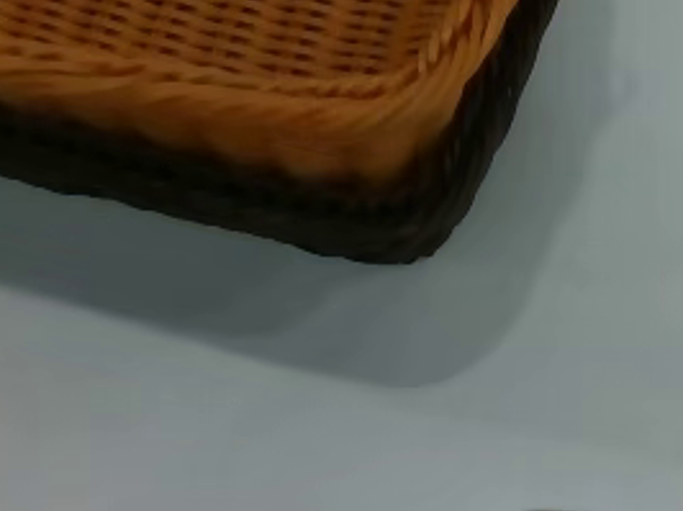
Along the viewing direction, how far away is the black basket at (134, 175)? In camera coordinates, the black basket at (134, 175) has a depth of 469 millimeters.
Range to the point at (640, 509)? From where the picture was taken, the point at (640, 509) is about 486 millimeters away.
i need the depth for the point at (514, 332) The distance from the camera to the point at (514, 332) is 520 millimeters.
depth of the point at (209, 14) The point at (209, 14) lies at roughly 567 millimeters from the camera.
Along the viewing direction, how far away is the point at (124, 211)? The point at (124, 211) lies at roughly 560 millimeters from the camera.
